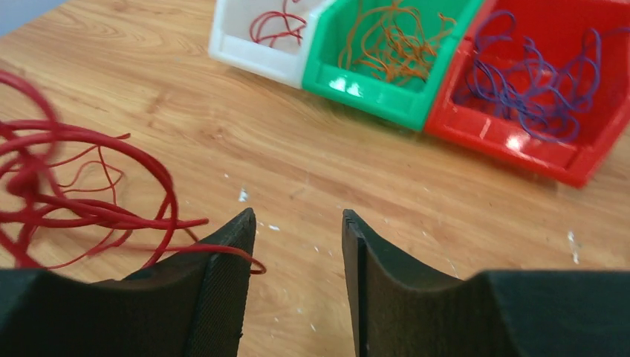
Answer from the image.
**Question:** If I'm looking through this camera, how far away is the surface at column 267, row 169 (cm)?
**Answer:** That's 28.8 cm.

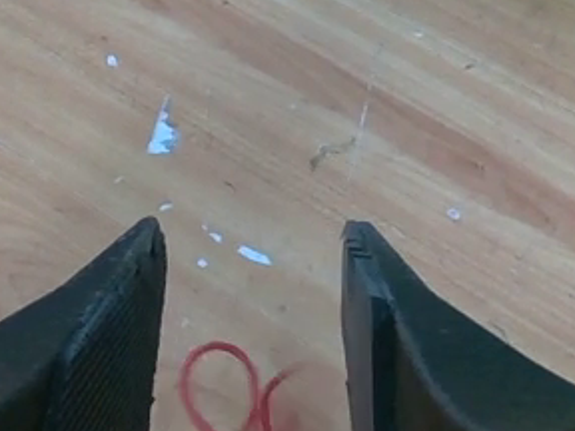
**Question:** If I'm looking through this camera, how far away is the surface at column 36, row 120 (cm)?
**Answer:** That's 23.3 cm.

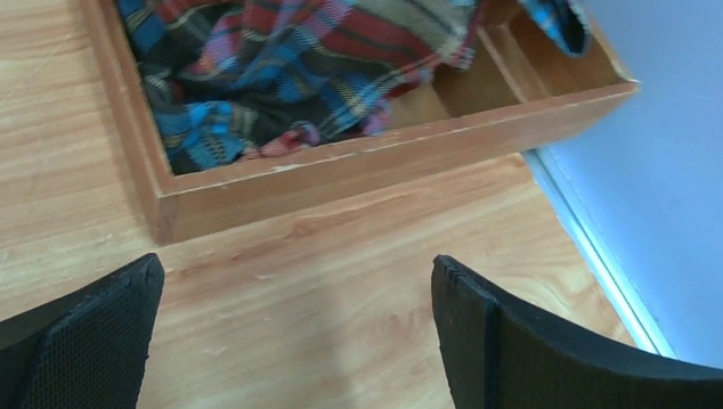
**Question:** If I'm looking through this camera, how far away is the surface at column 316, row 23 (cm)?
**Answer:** That's 14.2 cm.

